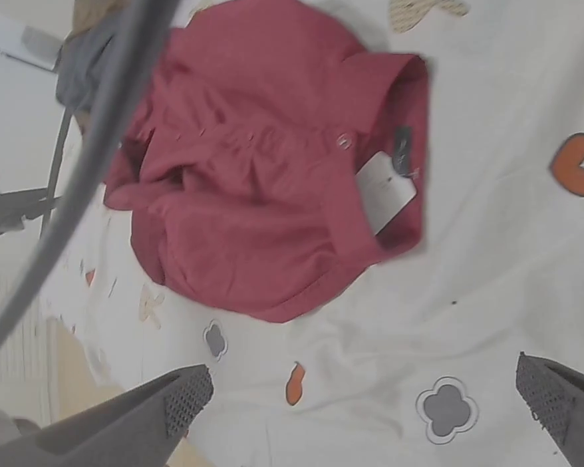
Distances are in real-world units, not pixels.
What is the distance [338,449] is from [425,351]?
0.13 m

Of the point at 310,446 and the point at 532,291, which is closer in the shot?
the point at 532,291

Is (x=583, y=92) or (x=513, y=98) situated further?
(x=513, y=98)

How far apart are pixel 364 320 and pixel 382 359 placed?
33mm

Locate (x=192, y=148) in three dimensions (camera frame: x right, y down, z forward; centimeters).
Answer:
(-12.2, -10.0, 41.1)

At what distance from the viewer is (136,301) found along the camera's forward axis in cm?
56.6

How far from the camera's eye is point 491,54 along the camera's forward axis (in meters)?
0.21

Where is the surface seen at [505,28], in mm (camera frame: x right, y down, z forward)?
(161, -161, 206)

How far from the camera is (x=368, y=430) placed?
0.26 meters

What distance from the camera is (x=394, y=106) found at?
262mm

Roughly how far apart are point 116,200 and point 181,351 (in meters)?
0.21

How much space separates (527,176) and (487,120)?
0.174 feet

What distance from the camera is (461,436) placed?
20.6cm

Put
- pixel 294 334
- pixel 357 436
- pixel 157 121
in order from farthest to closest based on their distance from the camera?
pixel 157 121, pixel 294 334, pixel 357 436

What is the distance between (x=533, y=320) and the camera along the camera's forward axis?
7.13 inches

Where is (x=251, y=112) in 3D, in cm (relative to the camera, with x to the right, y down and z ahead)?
(-5.1, -14.0, 39.3)

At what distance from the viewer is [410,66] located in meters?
0.25

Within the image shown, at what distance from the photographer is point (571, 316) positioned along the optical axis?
164 millimetres

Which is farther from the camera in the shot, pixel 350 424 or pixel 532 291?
pixel 350 424

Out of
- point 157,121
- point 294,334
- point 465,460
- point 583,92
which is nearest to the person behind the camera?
point 583,92

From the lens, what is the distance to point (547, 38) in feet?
0.60

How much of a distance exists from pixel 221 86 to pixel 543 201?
0.35m

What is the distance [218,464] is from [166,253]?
0.862 feet
